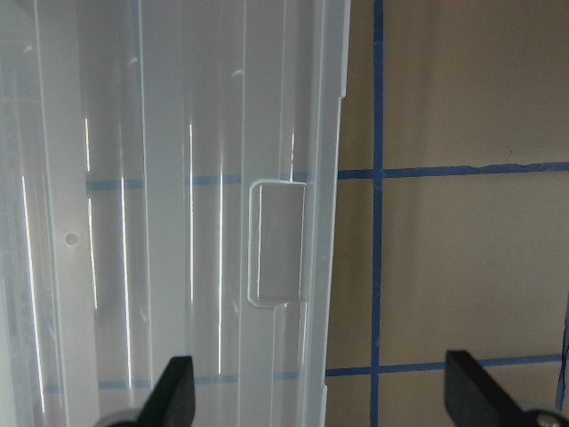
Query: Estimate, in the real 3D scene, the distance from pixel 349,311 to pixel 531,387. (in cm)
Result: 26.0 centimeters
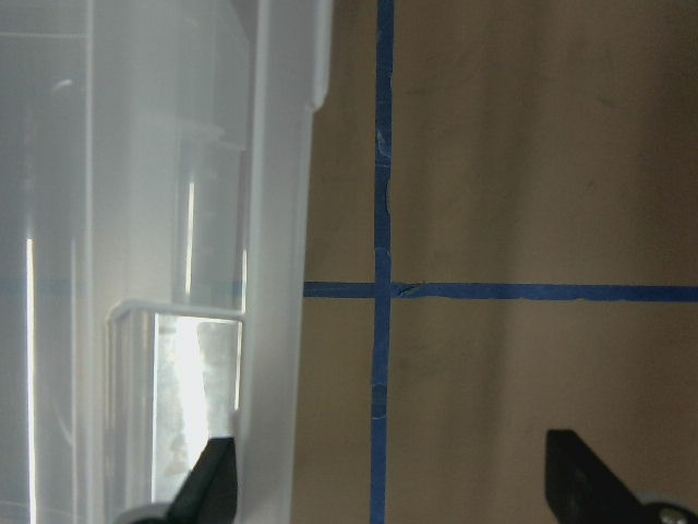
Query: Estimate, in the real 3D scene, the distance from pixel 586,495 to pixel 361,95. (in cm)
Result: 24.5 centimeters
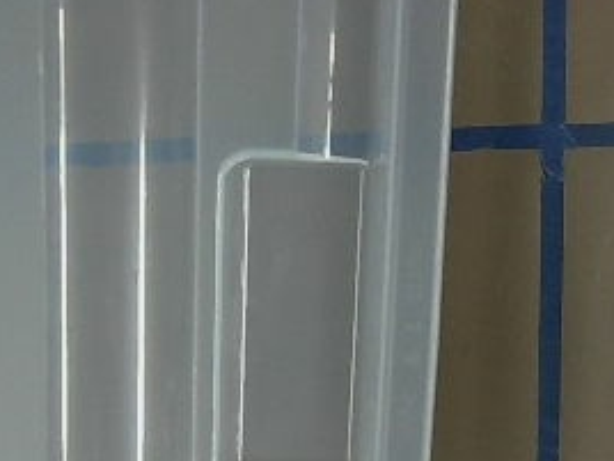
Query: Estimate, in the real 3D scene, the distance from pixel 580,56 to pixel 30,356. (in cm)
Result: 25.5 centimeters
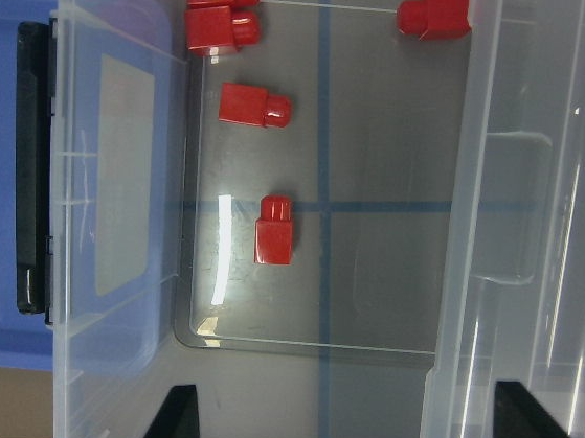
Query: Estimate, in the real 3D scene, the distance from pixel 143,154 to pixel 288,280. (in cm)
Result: 17.3 centimeters
